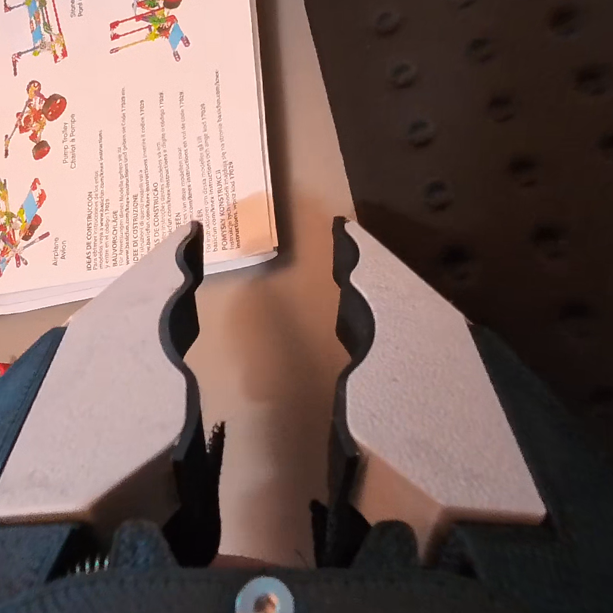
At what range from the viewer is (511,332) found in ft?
0.43

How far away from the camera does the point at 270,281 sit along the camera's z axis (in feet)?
0.56

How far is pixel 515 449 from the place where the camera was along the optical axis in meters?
0.07

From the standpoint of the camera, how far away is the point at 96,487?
0.211 ft

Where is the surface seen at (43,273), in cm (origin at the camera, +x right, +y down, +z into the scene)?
(-10.3, -1.3, 17.9)

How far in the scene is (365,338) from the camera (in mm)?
99

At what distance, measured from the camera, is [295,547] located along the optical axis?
15.4cm

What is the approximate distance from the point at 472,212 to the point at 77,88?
161 mm

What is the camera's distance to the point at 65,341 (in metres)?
0.09

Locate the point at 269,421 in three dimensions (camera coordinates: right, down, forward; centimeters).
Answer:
(-1.3, 3.8, 16.3)

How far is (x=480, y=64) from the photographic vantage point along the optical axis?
147 mm

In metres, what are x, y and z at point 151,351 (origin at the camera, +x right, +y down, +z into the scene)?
(-0.028, 0.008, 0.085)

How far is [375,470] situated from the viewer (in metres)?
0.07

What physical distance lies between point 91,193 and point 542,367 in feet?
0.54
